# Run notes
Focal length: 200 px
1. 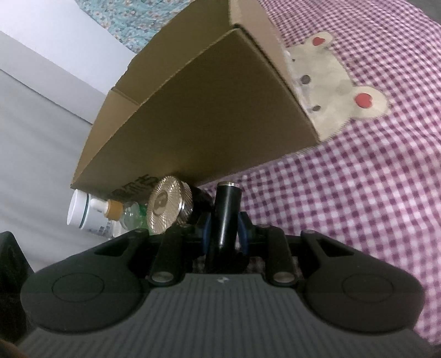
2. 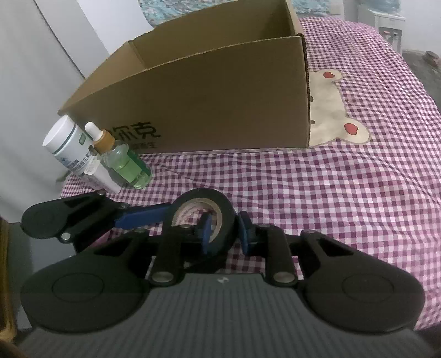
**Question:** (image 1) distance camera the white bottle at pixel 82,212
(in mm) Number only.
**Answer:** 249

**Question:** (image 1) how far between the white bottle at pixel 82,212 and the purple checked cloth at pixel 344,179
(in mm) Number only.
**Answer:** 332

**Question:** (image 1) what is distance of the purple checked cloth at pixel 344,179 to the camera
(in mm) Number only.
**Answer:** 132

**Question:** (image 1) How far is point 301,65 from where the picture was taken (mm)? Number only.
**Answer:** 199

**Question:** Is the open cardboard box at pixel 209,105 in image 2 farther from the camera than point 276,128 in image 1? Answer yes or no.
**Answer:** yes

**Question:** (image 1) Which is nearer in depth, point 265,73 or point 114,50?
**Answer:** point 265,73

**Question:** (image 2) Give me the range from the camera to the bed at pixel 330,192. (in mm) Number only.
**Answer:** 177

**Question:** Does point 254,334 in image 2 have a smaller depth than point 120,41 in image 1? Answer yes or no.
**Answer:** yes

